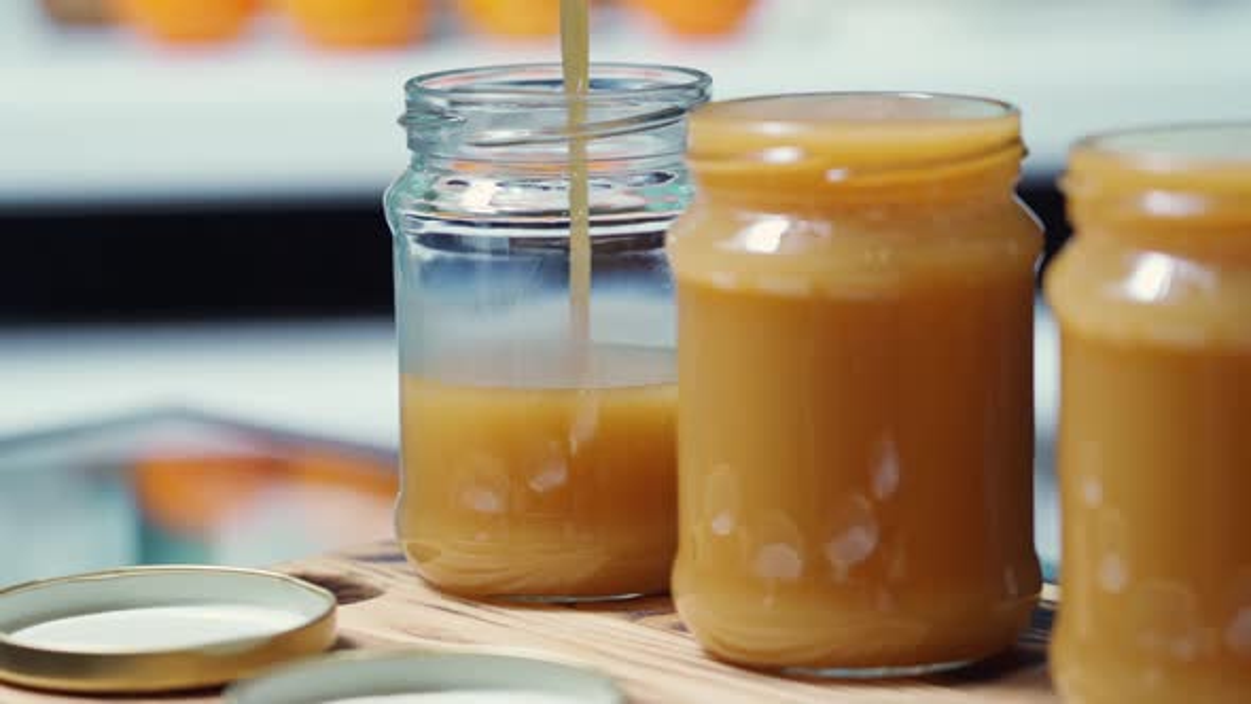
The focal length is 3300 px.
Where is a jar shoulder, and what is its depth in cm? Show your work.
Position in the image: (857, 238)
Opposite edges: (671, 238), (1040, 238)
Apparent size = 1040 - 671 = 369 px
True size: about 7.2 cm
Distance from the camera = focal length * true size / apparent size = 3300 * 7.2 / 369 = 64.4 cm
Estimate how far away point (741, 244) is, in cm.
65.2
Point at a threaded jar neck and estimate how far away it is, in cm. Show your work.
Position in the image: (543, 115)
Opposite edges: (401, 119), (707, 98)
Apparent size = sqrt((707 - 401)^2 + (119 - 98)^2) = 307 px
True size: about 6.8 cm
Distance from the camera = focal length * true size / apparent size = 3300 * 6.8 / 307 = 73.1 cm
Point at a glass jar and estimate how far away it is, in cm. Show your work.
Position in the image: (855, 382)
Opposite edges: (855, 94), (855, 675)
Apparent size = 675 - 94 = 581 px
True size: about 11.4 cm
Distance from the camera = focal length * true size / apparent size = 3300 * 11.4 / 581 = 64.8 cm
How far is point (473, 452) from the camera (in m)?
0.729
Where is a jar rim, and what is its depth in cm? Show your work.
Position in the image: (857, 138)
Opposite edges: (692, 138), (1018, 138)
Apparent size = 1018 - 692 = 326 px
True size: about 6.4 cm
Distance from the camera = focal length * true size / apparent size = 3300 * 6.4 / 326 = 64.8 cm
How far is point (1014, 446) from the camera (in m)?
0.661
